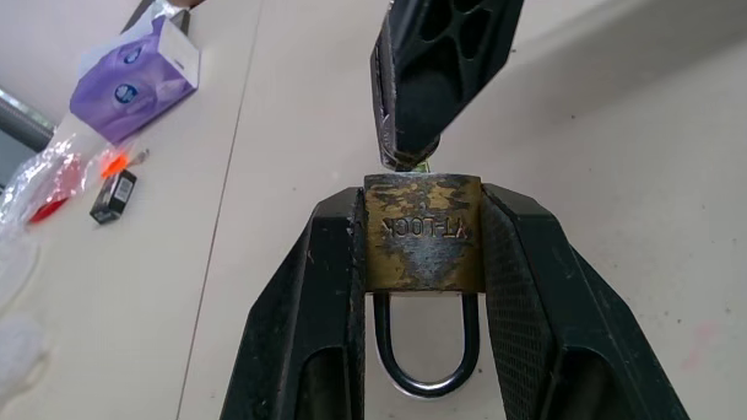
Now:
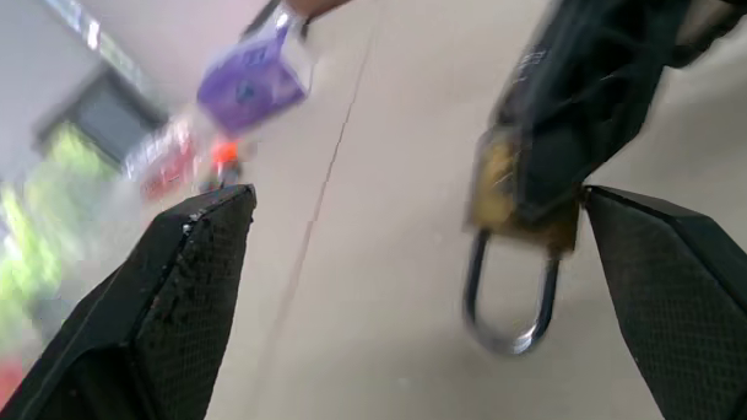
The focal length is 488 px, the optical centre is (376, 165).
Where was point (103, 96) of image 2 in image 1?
out of view
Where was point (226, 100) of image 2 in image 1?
[105, 105]
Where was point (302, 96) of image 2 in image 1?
[190, 90]
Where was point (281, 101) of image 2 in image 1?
[168, 98]
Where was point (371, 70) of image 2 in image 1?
[259, 54]
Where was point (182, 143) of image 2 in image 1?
[66, 162]
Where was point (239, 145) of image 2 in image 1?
[129, 154]
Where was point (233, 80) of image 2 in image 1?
[109, 84]
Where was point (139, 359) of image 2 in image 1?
on the gripper
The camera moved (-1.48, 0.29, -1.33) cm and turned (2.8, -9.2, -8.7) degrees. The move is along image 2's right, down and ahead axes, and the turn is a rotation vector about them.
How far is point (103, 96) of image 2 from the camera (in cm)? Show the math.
In image 1: out of view, so can't triangulate
Estimated depth ≈ 85.7 cm
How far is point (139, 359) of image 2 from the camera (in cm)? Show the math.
In image 1: it moves with the camera, so can't triangulate
Estimated depth ≈ 5.8 cm
